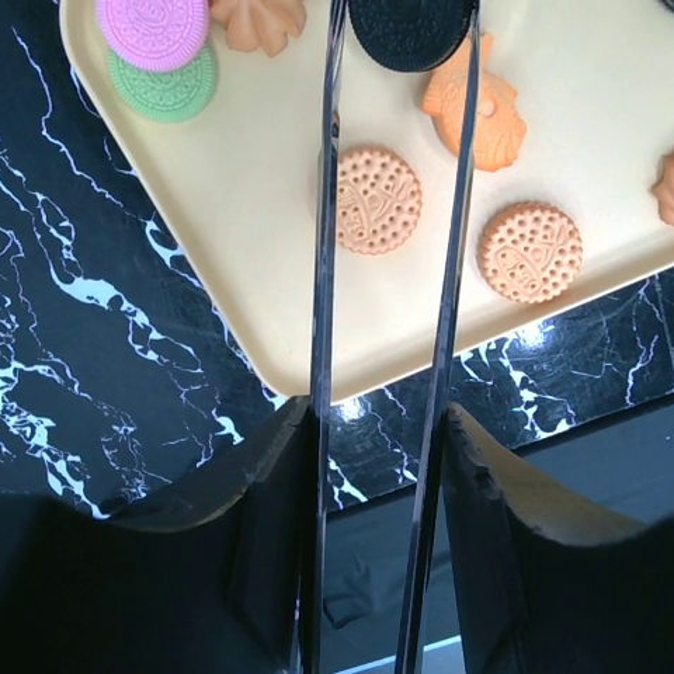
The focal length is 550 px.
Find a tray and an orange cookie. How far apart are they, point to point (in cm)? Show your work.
Tray: pixel (618, 77), depth ~ 24.0 cm
Orange cookie: pixel (531, 246), depth ~ 25.8 cm
Gap in the image plane ~ 8.0 cm
Depth gap = 25.8 - 24.0 = 1.8 cm
Straight-line distance = sqrt(gap in the image plane**2 + depth gap**2) = sqrt(8.0**2 + 1.8**2) = 8.2 cm
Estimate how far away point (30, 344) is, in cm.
28.7
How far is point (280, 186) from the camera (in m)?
0.256
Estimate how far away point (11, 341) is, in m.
0.287
